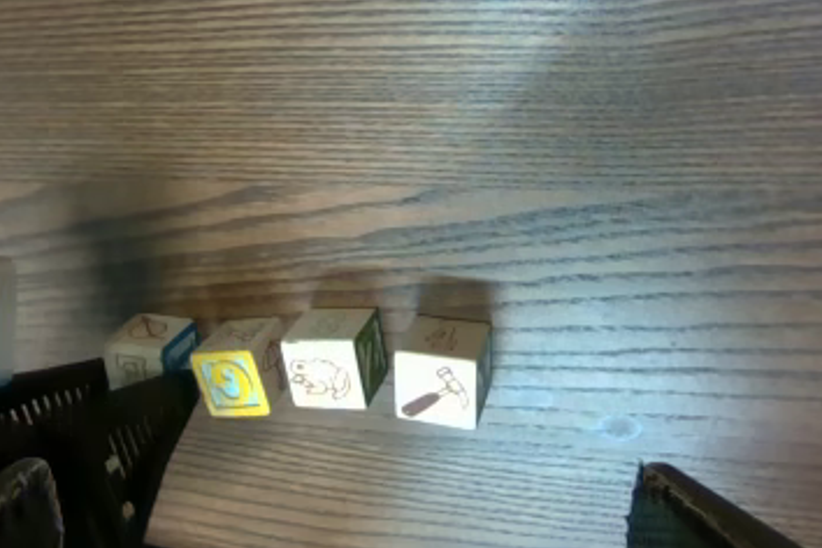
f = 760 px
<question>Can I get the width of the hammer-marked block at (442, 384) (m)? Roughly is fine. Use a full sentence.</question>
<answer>The real width of the hammer-marked block at (442, 384) is roughly 0.03 metres.</answer>
